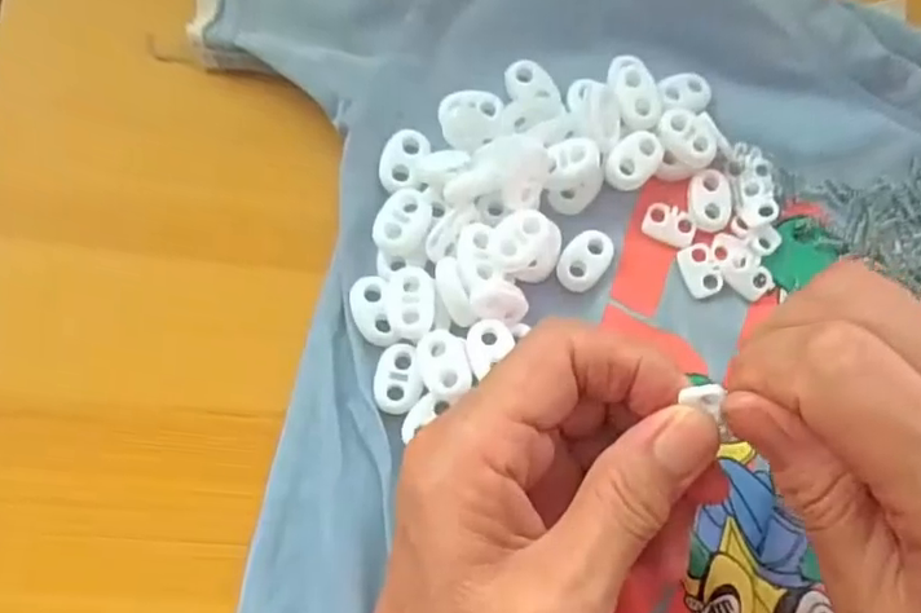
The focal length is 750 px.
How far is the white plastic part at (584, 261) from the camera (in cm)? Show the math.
Edge pixels: (603, 233), (565, 289)
Physical size: about 2.3 cm
Apparent size = sqrt((603 - 565)^2 + (289 - 233)^2) = 68 px
Depth = focal length * physical size / apparent size = 750 * 2.3 / 68 = 25.4 cm
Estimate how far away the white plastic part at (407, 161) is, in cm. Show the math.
Edge pixels: (404, 129), (404, 188)
Physical size: about 2.0 cm
Apparent size = 188 - 129 = 59 px
Depth = focal length * physical size / apparent size = 750 * 2.0 / 59 = 25.4 cm
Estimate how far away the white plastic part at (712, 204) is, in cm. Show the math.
Edge pixels: (709, 168), (709, 233)
Physical size: about 2.3 cm
Apparent size = 233 - 168 = 65 px
Depth = focal length * physical size / apparent size = 750 * 2.3 / 65 = 26.5 cm
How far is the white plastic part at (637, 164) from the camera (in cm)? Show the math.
Edge pixels: (633, 131), (633, 190)
Physical size: about 2.0 cm
Apparent size = 190 - 131 = 59 px
Depth = focal length * physical size / apparent size = 750 * 2.0 / 59 = 25.4 cm
